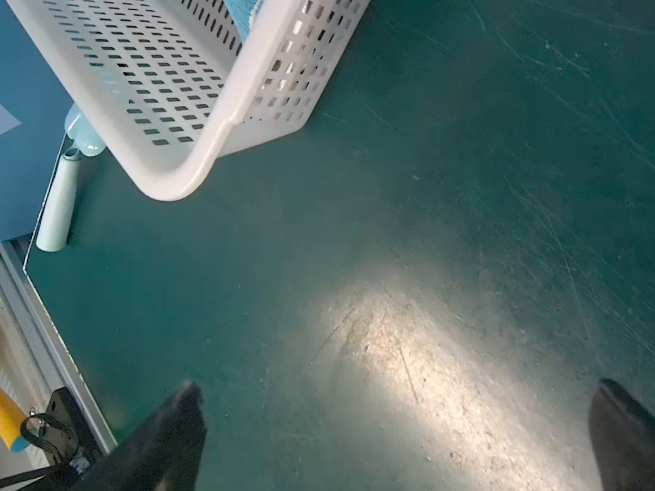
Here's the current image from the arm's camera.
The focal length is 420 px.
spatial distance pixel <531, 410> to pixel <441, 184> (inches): 4.8
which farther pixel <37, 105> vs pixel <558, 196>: pixel <37, 105>
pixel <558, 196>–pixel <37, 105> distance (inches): 22.7
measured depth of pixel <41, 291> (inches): 22.0
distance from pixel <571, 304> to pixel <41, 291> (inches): 22.5
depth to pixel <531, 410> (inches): 8.8
